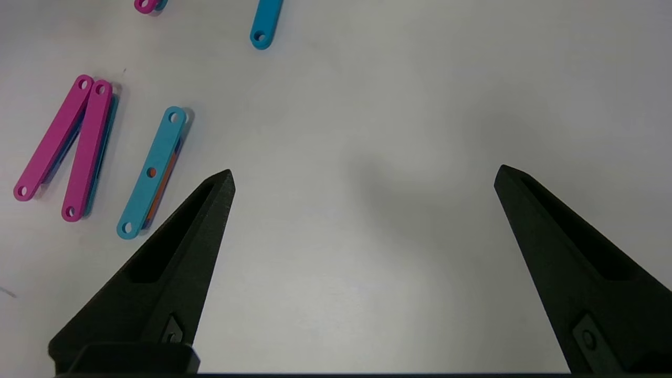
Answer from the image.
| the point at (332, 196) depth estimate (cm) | 27 |
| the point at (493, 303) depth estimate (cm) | 24 |
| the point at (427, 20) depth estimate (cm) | 27 |
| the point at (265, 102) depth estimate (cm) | 29 |
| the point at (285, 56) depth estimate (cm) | 29 |
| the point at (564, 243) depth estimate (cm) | 8 |
